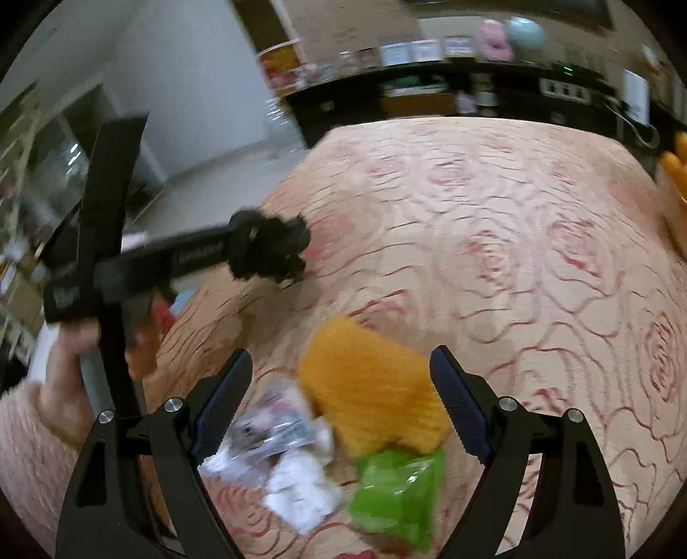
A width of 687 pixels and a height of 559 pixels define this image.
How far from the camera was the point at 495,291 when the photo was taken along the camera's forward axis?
0.579ft

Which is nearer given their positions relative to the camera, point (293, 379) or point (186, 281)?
point (293, 379)

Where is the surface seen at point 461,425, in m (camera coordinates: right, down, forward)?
(0.042, 0.049, 0.076)

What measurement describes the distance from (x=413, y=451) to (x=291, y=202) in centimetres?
32.9

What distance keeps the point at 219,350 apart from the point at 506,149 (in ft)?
1.456

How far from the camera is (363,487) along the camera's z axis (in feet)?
0.360

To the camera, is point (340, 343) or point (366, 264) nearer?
point (340, 343)

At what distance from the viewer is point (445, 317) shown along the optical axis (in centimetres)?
17.9

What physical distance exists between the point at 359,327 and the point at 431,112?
4.211 feet

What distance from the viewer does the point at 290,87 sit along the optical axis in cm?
146.7

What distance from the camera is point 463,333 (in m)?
0.167

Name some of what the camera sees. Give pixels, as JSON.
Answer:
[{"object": "clear wrapper", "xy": [266, 430]}]

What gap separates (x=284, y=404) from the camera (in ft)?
0.462

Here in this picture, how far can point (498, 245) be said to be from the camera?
20.1 centimetres

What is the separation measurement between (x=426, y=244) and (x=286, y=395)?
0.557 feet

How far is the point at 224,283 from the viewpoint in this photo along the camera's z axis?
288mm

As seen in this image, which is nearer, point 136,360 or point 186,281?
point 136,360

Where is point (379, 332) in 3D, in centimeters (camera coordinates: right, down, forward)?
(2.8, 3.6, 18.9)
